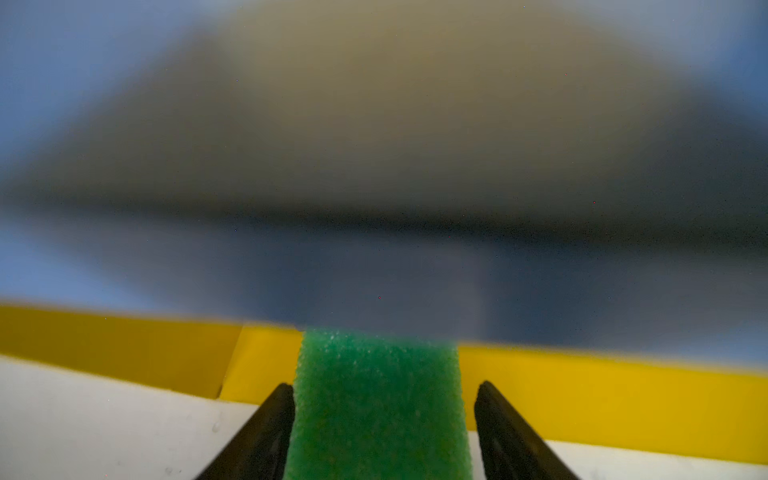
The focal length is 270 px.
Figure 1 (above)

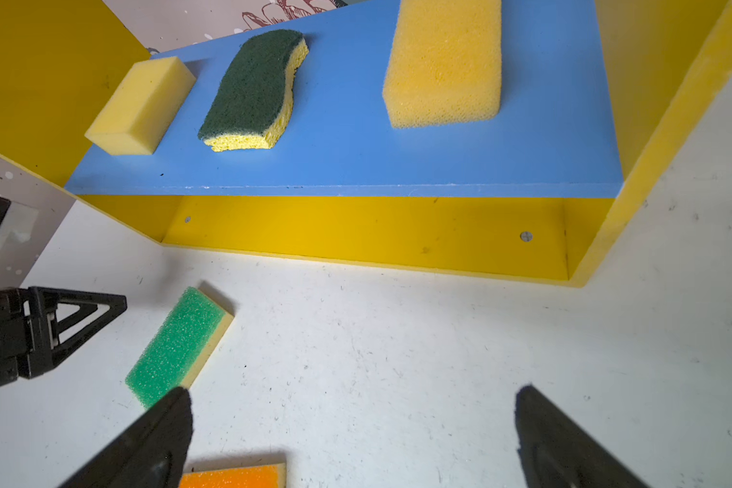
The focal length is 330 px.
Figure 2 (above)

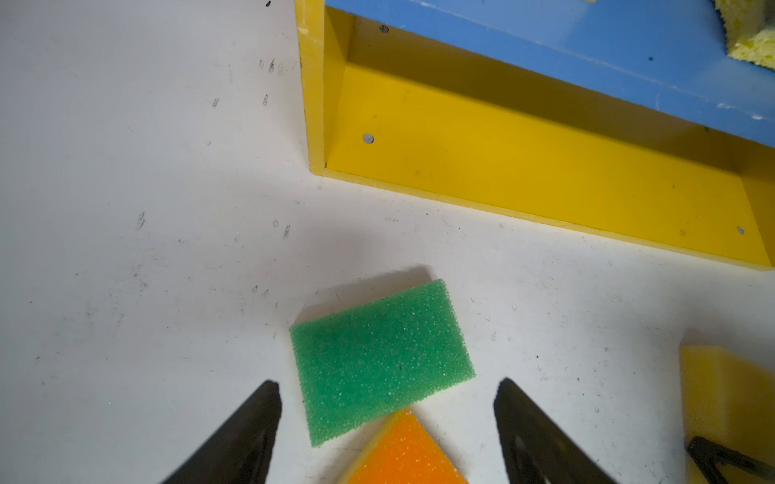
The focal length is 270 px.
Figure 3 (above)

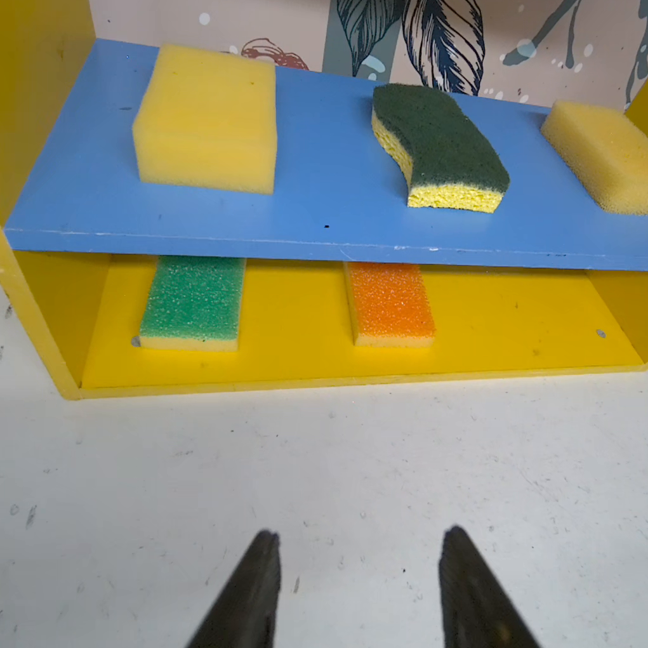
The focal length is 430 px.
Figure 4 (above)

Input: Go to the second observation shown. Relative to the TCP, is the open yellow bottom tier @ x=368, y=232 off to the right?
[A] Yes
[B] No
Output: [A] Yes
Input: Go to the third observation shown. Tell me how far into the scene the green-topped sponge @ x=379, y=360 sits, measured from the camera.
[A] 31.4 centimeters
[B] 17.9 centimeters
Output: [B] 17.9 centimeters
